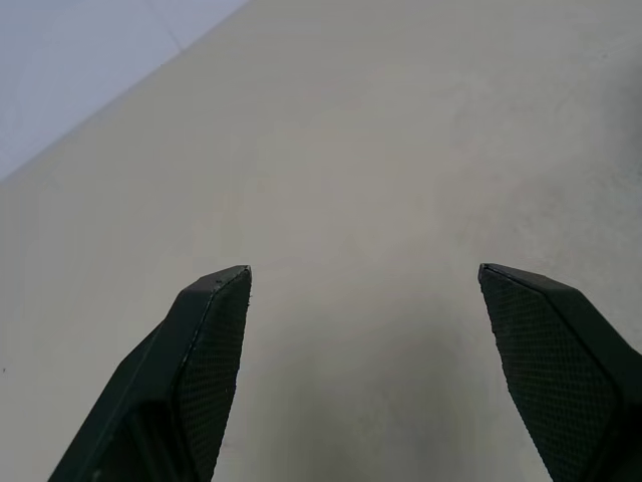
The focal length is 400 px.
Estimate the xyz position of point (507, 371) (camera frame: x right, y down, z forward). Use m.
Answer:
(0.042, 0.029, 0.089)

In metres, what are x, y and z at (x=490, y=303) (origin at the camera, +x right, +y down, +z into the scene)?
(0.042, 0.015, 0.099)

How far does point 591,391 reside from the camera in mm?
61

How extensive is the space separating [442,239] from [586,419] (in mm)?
131

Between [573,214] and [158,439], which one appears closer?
[158,439]

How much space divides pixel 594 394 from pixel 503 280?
0.108ft

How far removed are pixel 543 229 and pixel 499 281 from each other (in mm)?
103

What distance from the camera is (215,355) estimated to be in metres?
0.072

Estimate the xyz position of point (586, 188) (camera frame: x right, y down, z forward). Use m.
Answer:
(0.123, -0.025, 0.181)

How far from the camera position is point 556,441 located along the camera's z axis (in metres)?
0.070

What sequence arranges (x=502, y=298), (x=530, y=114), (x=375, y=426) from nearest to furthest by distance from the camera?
(x=502, y=298) < (x=375, y=426) < (x=530, y=114)

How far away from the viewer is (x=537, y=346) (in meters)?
0.076

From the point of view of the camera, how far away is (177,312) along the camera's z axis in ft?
0.231

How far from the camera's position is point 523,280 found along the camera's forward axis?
0.271 ft

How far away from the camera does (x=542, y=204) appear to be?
0.184m

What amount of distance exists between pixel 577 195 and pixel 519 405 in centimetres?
13.6

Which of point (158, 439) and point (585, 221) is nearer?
point (158, 439)

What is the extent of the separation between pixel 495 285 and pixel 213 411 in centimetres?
6.8

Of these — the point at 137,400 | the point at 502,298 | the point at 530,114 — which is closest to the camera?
the point at 137,400

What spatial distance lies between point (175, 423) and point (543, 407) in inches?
2.59

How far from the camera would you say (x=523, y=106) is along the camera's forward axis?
0.223 metres

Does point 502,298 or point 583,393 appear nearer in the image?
point 583,393

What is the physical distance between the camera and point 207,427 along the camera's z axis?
68 mm
